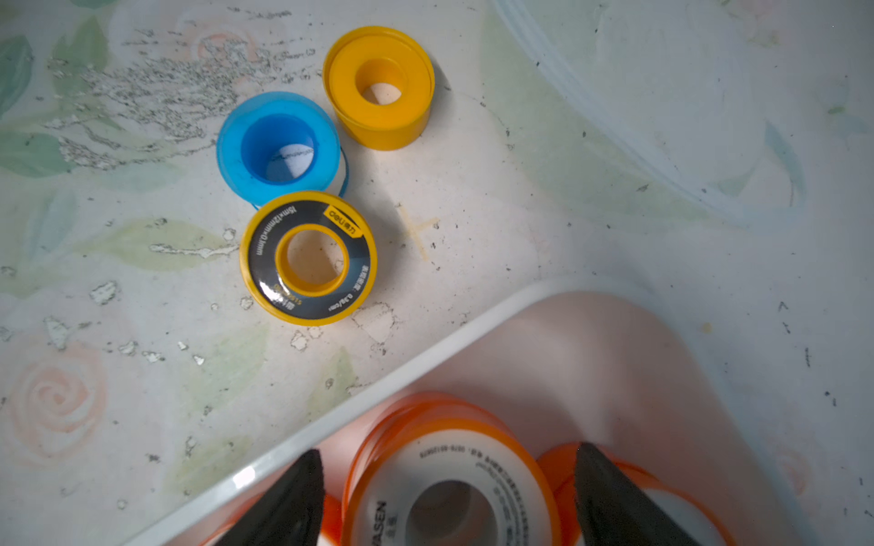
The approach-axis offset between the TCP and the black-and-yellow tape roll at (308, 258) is 3.4 in.
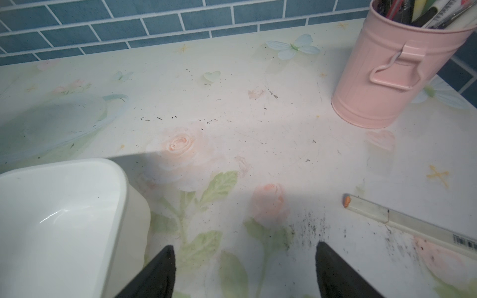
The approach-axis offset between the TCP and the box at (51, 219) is 3.2 in.
